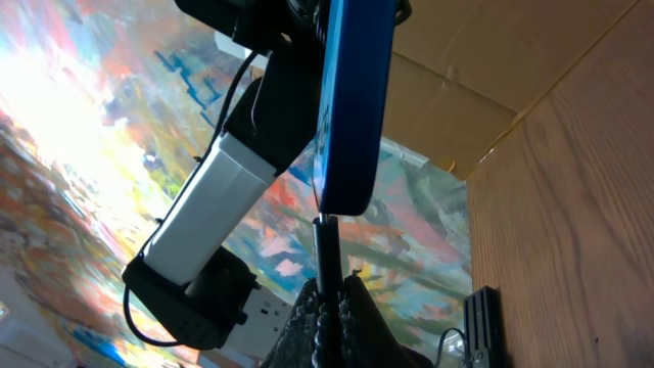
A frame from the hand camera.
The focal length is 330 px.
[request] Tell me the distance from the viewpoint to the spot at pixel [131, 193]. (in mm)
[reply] 1409 millimeters
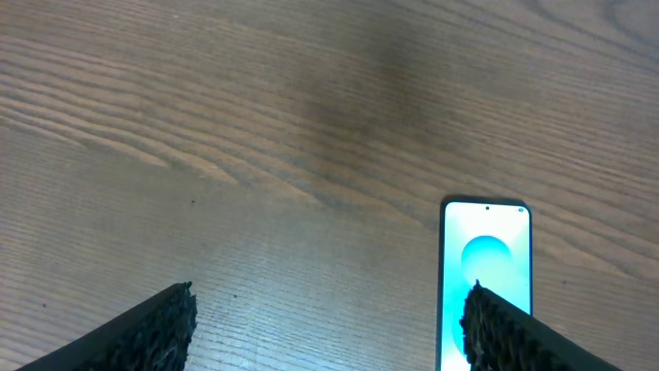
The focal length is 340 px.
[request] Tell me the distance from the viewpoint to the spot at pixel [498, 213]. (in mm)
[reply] 283 millimeters
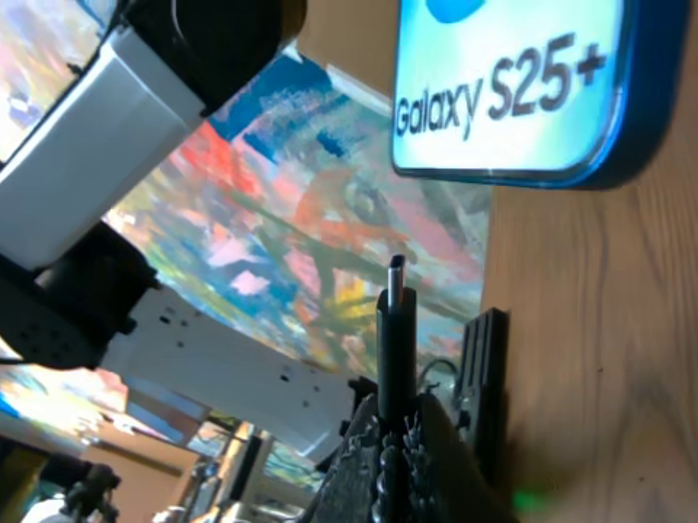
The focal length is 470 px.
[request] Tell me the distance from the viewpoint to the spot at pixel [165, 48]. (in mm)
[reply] 216 millimeters
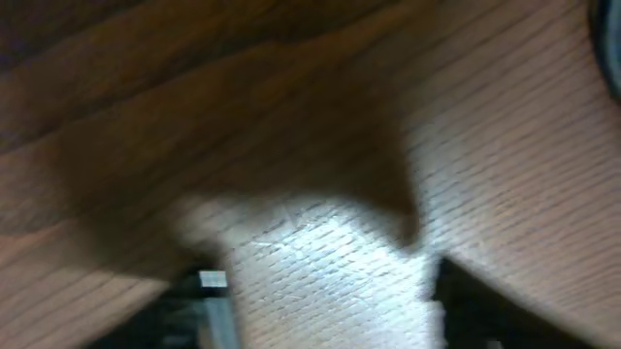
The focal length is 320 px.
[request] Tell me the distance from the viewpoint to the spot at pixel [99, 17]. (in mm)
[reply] 65 millimeters
